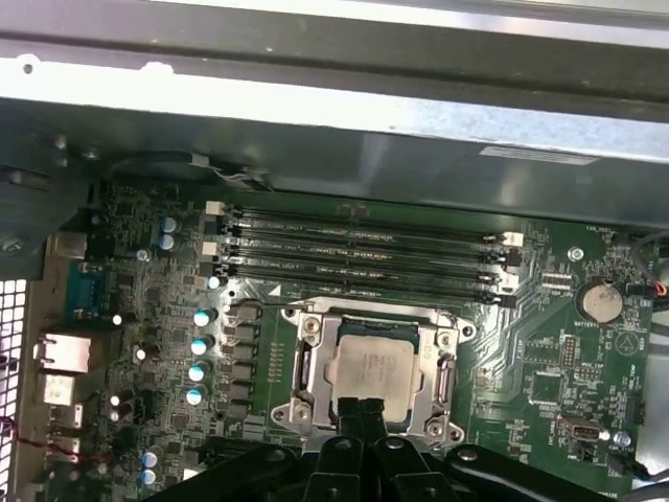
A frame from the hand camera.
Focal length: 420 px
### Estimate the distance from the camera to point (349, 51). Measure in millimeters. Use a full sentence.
Seen from the camera, point (349, 51) lies at a depth of 69 mm.

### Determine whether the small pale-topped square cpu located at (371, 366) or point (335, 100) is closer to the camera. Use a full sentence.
The small pale-topped square cpu located at (371, 366) and point (335, 100) differ in depth, and the closer of them is point (335, 100).

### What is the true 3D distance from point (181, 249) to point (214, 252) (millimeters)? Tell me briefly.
Point (181, 249) and point (214, 252) sit about 30 mm from each other.

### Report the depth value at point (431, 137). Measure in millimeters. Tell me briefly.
Point (431, 137) appears at a camera distance of 72 mm.

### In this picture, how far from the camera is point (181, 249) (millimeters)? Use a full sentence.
In this image, the depth of point (181, 249) is roughly 221 mm.

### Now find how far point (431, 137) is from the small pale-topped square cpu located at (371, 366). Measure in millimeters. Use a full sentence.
Taking depth into account, the small pale-topped square cpu located at (371, 366) and point (431, 137) are 160 mm apart.

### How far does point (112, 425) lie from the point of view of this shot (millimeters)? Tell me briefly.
Point (112, 425) sits 221 mm from the camera.

